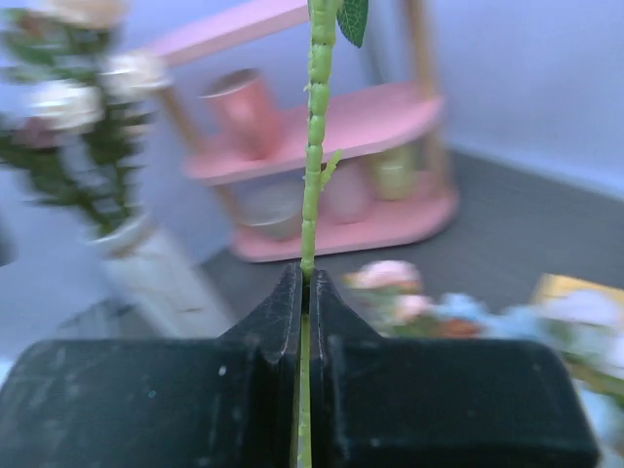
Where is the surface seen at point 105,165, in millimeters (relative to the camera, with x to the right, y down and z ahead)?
(-206, -68, 377)

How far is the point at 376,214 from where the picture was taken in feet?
2.049

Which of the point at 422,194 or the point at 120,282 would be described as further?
the point at 422,194

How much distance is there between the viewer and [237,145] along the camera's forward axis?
523 mm

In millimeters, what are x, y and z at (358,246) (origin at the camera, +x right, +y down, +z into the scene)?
(70, 20, 595)

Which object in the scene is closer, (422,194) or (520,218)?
(520,218)

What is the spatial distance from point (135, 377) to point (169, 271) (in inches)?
17.44

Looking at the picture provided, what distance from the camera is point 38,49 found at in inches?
12.66

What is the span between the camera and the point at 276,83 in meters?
0.741

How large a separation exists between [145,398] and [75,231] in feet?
2.495

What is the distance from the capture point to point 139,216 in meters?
0.419

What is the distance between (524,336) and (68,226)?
0.709m

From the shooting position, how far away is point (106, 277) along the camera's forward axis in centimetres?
73.3

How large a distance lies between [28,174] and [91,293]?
1.355 ft

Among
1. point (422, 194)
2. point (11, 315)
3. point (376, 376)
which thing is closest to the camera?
point (376, 376)

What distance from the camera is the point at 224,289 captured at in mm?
650

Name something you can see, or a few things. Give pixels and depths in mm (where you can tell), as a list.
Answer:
- pink shelf [371,117]: 519 mm
- vase [161,283]: 444 mm
- peach stem [312,146]

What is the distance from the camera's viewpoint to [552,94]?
1.821 ft
